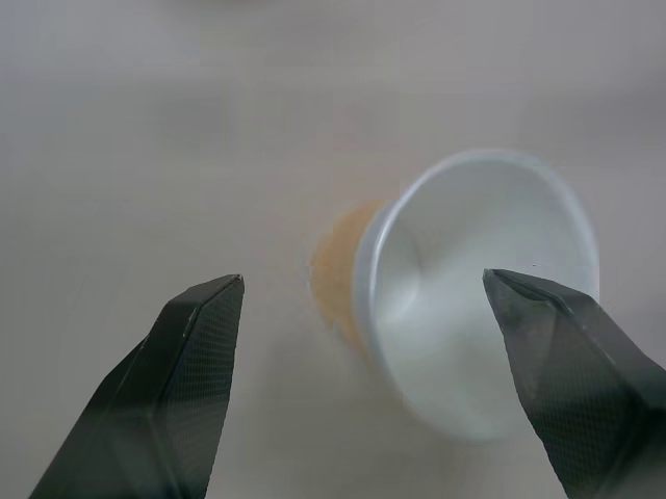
**I'd like the distance from the camera to the surface at [349, 141].
(A) 871mm
(B) 182mm
(C) 398mm
(D) 83mm**
B

**The surface at [579, 292] and the surface at [229, 106]: distance?
(A) 66mm
(B) 139mm
(C) 295mm**
B

**Is it more than 100mm from the camera to the surface at [579, 292]?
(A) No
(B) Yes**
A

